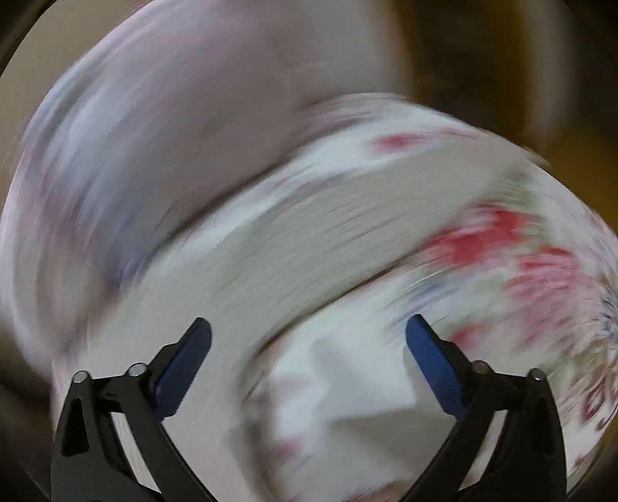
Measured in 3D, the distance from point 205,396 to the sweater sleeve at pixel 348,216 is 0.208 m.
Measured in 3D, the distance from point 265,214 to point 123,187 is 0.220 m.
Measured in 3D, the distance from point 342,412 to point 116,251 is 0.416 m.
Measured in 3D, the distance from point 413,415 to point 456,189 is 0.182 m.
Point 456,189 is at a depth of 0.177 m.
